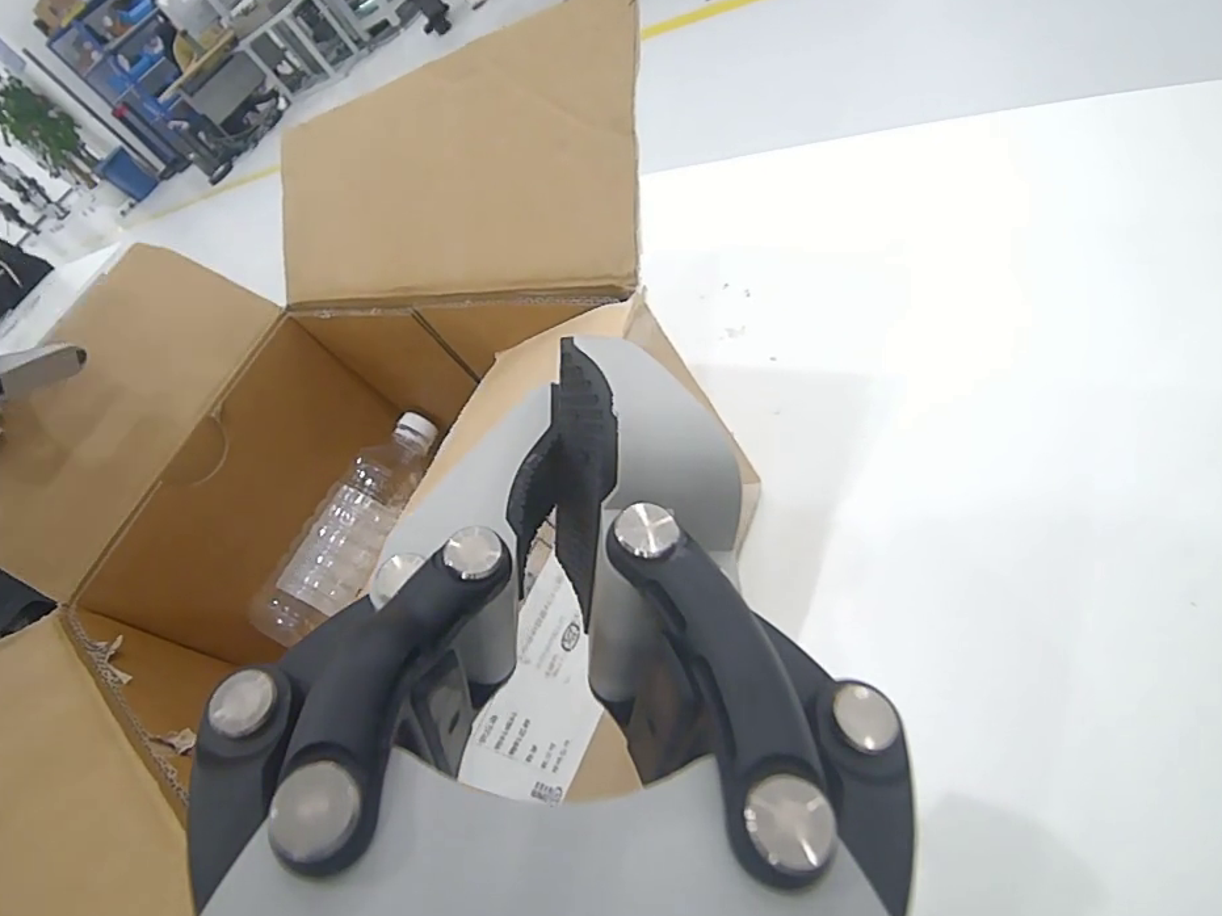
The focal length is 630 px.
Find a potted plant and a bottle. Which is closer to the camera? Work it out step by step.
Potted plant: pixel (9, 105), depth ≈ 472.3 cm
Bottle: pixel (331, 562), depth ≈ 43.7 cm
Depths: 43.7 < 472.3
Closer: bottle
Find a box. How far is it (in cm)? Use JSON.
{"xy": [103, 490], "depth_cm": 38.8}
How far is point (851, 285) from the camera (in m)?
0.392
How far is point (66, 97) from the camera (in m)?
4.654
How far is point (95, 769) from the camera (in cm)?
24.0
